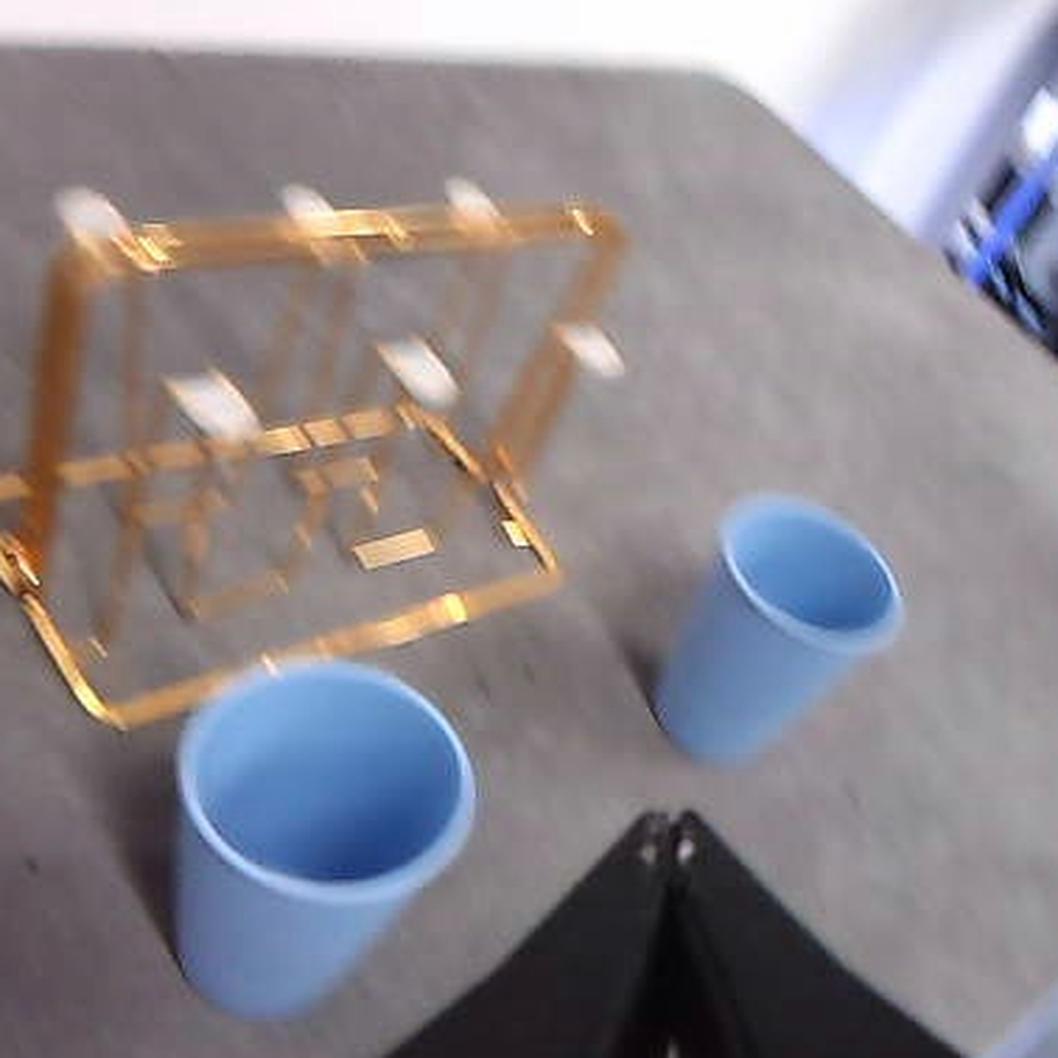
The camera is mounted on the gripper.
* **the blue cup at (326, 779) breadth:** 4.3 inches.
